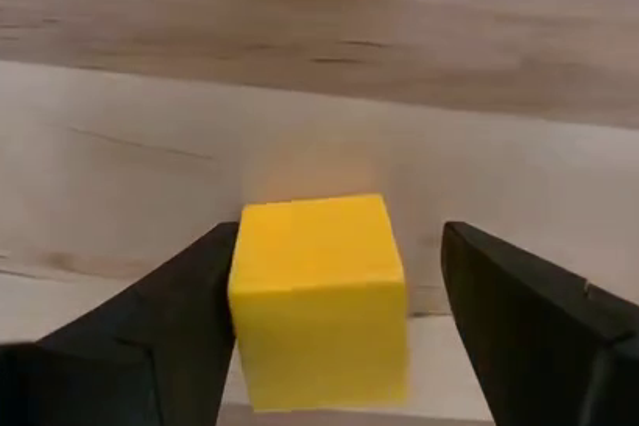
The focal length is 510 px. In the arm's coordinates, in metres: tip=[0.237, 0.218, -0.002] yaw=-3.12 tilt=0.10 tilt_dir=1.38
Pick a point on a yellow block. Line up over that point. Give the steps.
Yellow block: at (315, 295)
Where the gripper would land: (350, 241)
Gap right in the picture ≈ -0.008 m
Gap up in the picture ≈ 0.008 m, ignoring height (the point only appears below the landing spot because of the viewpoint)
Picture right, in the arm's axes = (cos(yaw), sin(yaw)) = (cos(-3.12), sin(-3.12)) = (-1.000, -0.022)
Picture up, in the arm's axes = (-sin(yaw), cos(yaw)) = (0.022, -1.000)
Move = gap right × picture right + gap up × picture up = -0.008 × (-1.000, -0.022) + 0.008 × (0.022, -1.000) = (0.008, -0.008) m
Goal = tip + move = (0.237, 0.218) + (0.008, -0.008) = (0.245, 0.210) m
Distance to move = √(0.008² + (-0.008)²) = 0.011 m
Lined up before the move (within 0.02 m)? 0.011 < 0.02, so yes
